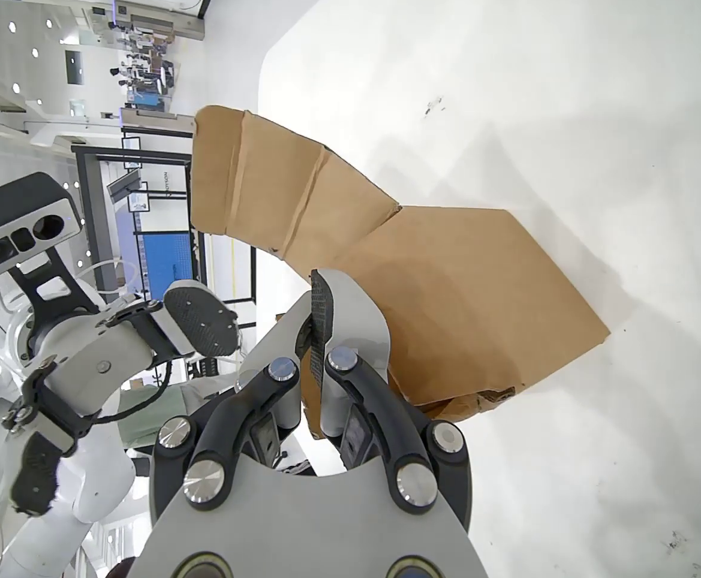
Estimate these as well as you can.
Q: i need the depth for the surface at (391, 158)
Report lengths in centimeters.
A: 23.6 cm
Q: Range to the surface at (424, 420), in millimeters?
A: 79 mm
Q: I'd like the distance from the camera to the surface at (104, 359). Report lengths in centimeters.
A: 16.6 cm
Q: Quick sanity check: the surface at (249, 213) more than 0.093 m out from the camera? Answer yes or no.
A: yes
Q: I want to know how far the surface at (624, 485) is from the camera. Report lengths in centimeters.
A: 13.1 cm
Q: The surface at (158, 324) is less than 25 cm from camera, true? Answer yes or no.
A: yes
